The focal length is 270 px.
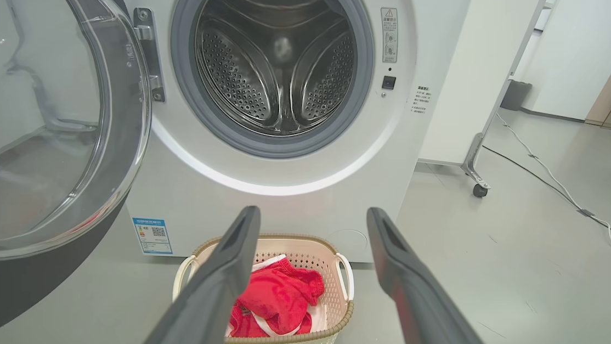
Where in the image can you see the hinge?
(148, 50)

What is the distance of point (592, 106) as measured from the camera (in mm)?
2592

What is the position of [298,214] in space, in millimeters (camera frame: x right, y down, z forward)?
(-14, 98, 608)

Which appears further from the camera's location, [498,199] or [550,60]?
[550,60]

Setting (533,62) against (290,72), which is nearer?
(290,72)

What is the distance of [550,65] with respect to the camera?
246.4 cm

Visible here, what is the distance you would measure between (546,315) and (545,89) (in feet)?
9.648

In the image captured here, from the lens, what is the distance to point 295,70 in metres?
0.755

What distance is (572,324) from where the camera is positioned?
0.580 meters

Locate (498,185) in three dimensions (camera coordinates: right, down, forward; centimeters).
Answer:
(89.6, 6.0, 117.7)

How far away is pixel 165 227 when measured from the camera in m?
0.577

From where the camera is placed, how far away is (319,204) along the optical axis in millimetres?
593

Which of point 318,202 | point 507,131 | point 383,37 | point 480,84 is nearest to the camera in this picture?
point 383,37

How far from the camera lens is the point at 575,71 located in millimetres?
2456

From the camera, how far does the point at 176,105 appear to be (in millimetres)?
471

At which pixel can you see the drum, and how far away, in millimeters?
(279, 61), 743 millimeters

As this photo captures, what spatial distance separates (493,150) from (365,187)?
1.400m

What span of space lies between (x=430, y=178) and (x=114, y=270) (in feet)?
3.913

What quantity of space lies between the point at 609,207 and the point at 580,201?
0.161 m
